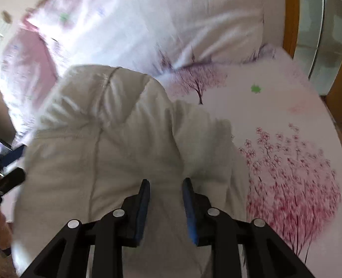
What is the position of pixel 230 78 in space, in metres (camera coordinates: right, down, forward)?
(0.116, -0.120, 0.269)

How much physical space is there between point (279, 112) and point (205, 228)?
23.2cm

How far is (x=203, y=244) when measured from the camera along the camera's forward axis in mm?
61

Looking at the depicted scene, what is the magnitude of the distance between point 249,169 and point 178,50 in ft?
0.761

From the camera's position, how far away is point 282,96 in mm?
217

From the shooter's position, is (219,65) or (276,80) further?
(219,65)

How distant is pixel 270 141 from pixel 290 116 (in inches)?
2.70

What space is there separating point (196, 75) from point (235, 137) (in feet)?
0.529

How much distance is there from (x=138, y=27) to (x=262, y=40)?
265mm

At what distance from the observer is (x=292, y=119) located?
0.193 meters

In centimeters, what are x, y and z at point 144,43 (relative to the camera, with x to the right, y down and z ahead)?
(-4.5, -17.1, 23.6)

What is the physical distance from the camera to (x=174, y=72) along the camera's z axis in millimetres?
314

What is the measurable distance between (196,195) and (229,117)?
17.2cm

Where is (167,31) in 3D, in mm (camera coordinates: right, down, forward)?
(-4, -183, 215)

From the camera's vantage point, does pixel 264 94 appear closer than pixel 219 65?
Yes

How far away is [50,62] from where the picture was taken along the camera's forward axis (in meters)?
0.325

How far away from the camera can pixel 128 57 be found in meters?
0.260

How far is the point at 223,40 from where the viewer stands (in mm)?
234

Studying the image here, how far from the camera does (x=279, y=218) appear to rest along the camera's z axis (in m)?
0.137

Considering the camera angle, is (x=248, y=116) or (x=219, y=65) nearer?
(x=248, y=116)

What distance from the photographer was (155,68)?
0.286m
